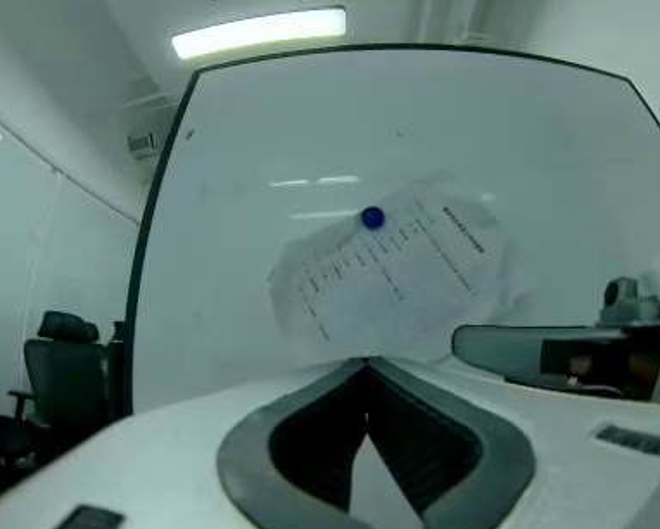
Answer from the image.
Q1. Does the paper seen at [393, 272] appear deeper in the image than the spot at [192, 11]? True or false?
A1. False.

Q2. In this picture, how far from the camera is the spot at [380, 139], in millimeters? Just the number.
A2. 370

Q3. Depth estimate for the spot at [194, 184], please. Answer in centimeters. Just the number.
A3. 38.9

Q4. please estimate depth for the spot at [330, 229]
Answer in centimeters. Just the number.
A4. 34.1

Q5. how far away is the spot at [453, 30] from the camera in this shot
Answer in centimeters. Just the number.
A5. 147.9

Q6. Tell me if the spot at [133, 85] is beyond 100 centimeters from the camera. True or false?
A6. True.

